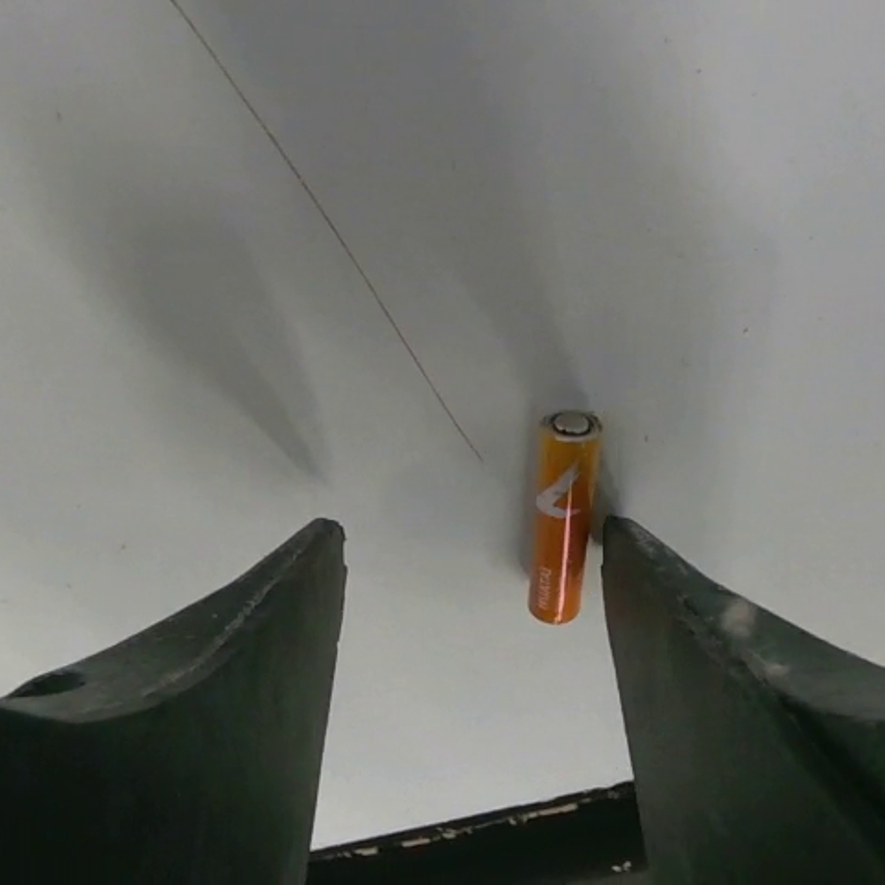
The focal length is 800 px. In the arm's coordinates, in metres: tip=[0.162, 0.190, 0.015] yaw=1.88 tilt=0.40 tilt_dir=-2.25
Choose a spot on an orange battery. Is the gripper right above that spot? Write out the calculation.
Orange battery: pixel (570, 428)
Where the gripper would land: (480, 517)
Offset right in the image ~ 0.017 m
Offset up in the image ~ 0.024 m
Image right, in the arm's axes = (cos(yaw), sin(yaw)) = (cos(1.88), sin(1.88)) = (-0.304, 0.953)
Image up, in the arm's axes = (-sin(yaw), cos(yaw)) = (-0.953, -0.304)
Move = offset right * image right + offset up * image up = 0.017 * (-0.304, 0.953) + 0.024 * (-0.953, -0.304) = (-0.028, 0.009) m
Target = tip + move = (0.162, 0.190) + (-0.028, 0.009) = (0.134, 0.199) m
Distance to move = sqrt((-0.028)**2 + 0.009**2) = 0.029 m
Lined up (within 0.02 m)? 0.029 >= 0.02, so no
